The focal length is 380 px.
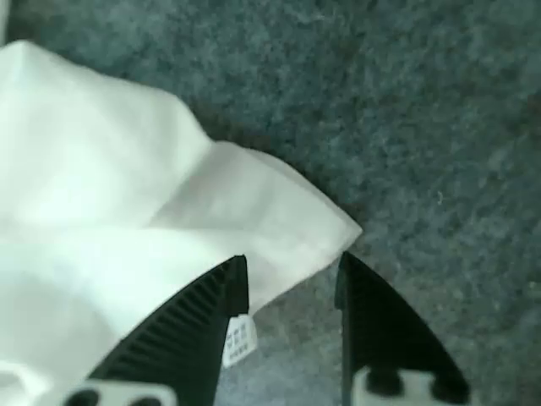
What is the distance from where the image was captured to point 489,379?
194 mm

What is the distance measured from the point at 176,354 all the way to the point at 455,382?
0.060 m

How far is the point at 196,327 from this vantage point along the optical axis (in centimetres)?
9.7

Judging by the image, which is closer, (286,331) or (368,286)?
(368,286)

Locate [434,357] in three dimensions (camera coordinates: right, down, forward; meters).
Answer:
(0.038, 0.035, 0.085)

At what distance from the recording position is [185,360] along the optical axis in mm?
87

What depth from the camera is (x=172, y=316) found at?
0.101 meters

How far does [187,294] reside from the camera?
0.110m

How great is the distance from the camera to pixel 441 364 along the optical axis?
8.3 centimetres

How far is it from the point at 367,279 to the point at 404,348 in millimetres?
29

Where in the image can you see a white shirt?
[110,194]

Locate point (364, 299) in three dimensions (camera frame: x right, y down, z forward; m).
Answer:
(0.028, 0.027, 0.105)

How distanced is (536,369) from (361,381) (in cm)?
17.1

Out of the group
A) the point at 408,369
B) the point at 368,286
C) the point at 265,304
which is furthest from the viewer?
the point at 265,304

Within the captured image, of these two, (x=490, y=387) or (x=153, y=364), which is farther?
(x=490, y=387)

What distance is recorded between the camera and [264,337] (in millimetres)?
170

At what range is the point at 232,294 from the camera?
0.118 m

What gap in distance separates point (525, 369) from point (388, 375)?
0.526 ft
